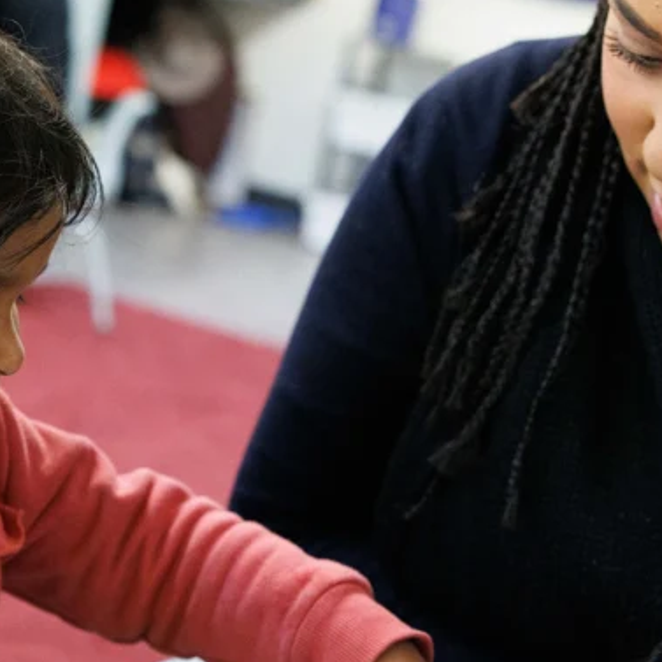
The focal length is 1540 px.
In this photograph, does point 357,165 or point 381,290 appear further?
point 357,165

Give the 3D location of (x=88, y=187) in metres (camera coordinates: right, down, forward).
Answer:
(-0.13, -0.08, 0.87)

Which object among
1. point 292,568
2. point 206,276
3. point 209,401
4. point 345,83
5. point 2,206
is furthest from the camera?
point 345,83

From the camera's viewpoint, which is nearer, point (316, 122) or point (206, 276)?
point (206, 276)

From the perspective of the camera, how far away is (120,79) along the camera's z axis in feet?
16.5

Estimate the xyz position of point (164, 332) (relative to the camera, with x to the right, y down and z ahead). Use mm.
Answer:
(-403, 5, 3750)

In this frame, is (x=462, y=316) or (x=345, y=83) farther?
(x=345, y=83)

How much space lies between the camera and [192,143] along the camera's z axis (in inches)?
237

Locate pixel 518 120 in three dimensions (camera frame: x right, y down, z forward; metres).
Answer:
(0.13, -0.15, 1.08)

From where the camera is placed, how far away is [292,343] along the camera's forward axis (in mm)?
1103

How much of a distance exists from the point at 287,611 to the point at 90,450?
0.56ft

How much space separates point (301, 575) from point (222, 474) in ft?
6.17

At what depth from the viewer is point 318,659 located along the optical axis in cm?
89

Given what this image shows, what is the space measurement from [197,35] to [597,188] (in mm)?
5027

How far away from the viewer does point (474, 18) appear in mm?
5763

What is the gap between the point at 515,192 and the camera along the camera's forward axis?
106cm

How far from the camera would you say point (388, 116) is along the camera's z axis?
565cm

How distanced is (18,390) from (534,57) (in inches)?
81.5

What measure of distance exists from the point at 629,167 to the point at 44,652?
131 centimetres

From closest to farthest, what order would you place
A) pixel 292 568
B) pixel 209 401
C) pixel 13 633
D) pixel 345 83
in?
1. pixel 292 568
2. pixel 13 633
3. pixel 209 401
4. pixel 345 83

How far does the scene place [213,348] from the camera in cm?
369

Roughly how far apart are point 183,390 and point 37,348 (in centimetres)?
34

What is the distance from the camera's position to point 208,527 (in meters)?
0.97
